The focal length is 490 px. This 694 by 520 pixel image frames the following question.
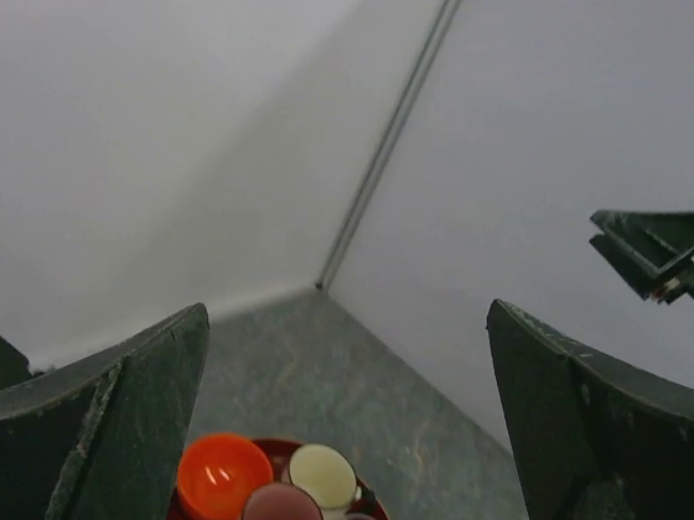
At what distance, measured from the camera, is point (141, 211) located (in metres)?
0.664

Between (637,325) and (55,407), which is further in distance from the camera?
(637,325)

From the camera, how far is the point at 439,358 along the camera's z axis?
1.005m

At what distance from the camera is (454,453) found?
83.2 centimetres

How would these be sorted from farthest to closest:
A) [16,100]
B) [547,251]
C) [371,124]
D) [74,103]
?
[371,124], [547,251], [74,103], [16,100]

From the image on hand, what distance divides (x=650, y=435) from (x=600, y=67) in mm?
840

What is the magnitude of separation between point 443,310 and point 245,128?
0.527m

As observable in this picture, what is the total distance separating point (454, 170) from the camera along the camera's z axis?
0.926 metres

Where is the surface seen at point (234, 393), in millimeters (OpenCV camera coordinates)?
(-174, 206, 759)

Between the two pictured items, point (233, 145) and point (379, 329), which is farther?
point (379, 329)

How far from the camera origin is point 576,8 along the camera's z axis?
2.485 feet

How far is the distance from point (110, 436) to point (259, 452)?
0.566 meters

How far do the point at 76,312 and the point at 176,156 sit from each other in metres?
0.261

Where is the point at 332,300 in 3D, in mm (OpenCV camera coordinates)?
(-32, 89, 1086)

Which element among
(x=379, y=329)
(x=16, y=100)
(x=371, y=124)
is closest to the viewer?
(x=16, y=100)

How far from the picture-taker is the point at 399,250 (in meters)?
1.026

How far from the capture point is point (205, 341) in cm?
15.0

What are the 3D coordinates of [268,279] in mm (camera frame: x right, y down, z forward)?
(-159, 38, 987)

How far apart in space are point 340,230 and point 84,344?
55.7cm

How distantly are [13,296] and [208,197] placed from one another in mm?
283

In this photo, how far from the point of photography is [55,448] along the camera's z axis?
7.4 cm

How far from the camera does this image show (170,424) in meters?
0.119

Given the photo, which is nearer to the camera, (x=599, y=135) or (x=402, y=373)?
(x=599, y=135)
